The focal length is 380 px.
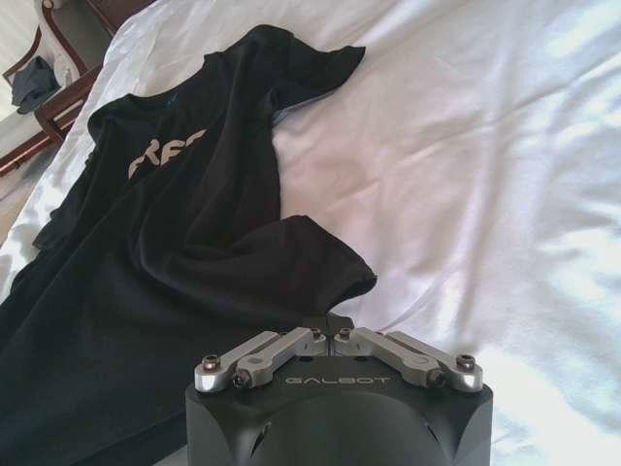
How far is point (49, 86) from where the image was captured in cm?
291.1

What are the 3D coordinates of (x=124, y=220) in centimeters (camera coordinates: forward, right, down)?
(44.6, -21.4, -1.7)

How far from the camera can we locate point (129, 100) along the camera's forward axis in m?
0.702

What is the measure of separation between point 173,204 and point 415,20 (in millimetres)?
370

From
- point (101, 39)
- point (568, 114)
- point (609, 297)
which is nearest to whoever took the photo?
point (609, 297)

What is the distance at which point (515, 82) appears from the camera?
32.1cm

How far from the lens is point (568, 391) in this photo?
7.61 inches

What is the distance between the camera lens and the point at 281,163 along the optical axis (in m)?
0.419

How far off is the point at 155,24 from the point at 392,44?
1041mm

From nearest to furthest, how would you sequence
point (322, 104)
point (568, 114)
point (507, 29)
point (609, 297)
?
point (609, 297), point (568, 114), point (507, 29), point (322, 104)

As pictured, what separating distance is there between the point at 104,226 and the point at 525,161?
0.430 meters

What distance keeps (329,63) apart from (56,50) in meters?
3.151

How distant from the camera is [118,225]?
1.451 feet

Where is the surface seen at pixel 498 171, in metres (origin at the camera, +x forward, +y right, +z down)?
(0.282, 0.144, -0.048)

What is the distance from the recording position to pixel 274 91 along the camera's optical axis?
0.480 metres

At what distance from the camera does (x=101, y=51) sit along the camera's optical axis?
290.1cm

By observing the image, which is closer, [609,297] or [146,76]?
[609,297]

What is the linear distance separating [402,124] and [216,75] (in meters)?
0.408

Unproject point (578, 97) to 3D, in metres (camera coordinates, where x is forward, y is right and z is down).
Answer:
(0.288, 0.209, -0.106)

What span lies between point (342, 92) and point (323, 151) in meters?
0.102

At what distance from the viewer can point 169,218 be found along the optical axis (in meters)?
0.414

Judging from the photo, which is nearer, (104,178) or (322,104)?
(322,104)

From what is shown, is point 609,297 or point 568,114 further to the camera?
point 568,114
